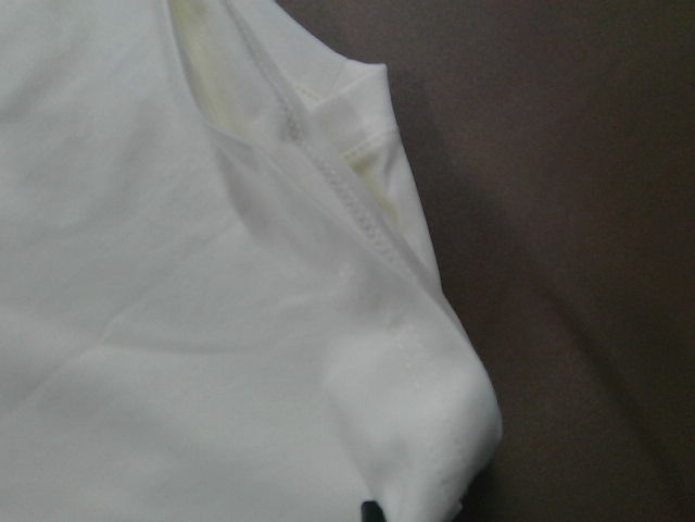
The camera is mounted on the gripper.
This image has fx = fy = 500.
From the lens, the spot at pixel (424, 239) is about 18.4 cm away.
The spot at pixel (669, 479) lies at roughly 17.9 cm from the camera.
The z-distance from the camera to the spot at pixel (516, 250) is 18.3 cm.
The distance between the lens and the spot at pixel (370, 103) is 18.5 cm.
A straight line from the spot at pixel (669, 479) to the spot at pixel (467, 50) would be 17.1 cm long.
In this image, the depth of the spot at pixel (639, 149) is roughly 18.0 cm.
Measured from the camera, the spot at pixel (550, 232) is 18.2 cm away.
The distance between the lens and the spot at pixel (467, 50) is 18.4 cm.
